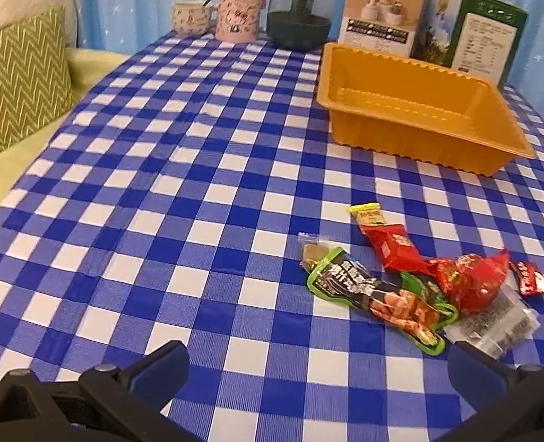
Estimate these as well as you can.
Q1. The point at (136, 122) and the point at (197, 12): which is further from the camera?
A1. The point at (197, 12).

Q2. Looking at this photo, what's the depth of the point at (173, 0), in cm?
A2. 104.1 centimetres.

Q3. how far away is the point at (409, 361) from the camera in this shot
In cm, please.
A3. 26.2 centimetres.

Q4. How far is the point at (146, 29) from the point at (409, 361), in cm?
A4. 129.6 centimetres.

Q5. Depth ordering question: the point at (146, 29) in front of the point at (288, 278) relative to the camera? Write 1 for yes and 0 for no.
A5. 0

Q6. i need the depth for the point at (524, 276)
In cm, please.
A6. 31.5 centimetres.

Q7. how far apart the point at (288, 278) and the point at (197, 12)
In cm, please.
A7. 63.5 centimetres.

